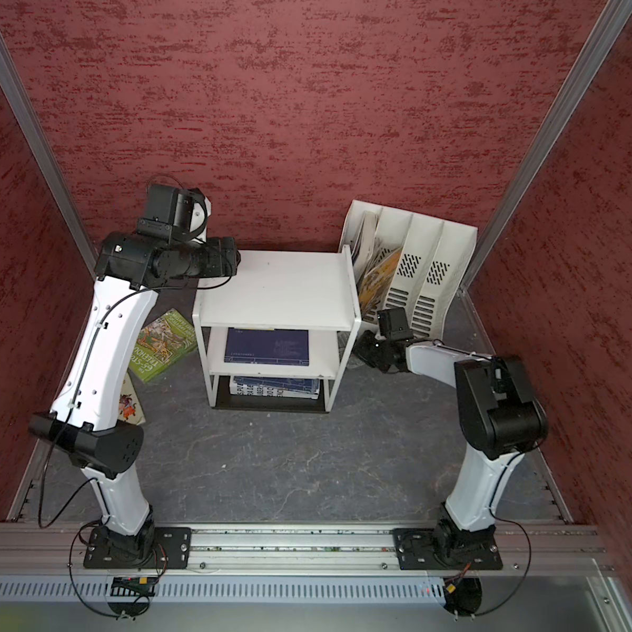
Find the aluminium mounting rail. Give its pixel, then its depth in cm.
(213, 549), 76.7 cm
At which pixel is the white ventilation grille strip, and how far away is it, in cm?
(97, 589), 71.5 cm
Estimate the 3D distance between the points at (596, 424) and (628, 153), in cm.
52.9
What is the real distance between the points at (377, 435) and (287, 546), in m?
0.320
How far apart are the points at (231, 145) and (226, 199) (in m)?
0.156
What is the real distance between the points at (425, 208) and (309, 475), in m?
0.779
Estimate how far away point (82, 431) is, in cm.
43.6
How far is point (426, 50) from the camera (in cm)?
77.4
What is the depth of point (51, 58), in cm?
79.2
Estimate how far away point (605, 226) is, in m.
0.762
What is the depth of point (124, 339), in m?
0.461
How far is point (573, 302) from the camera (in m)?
0.840
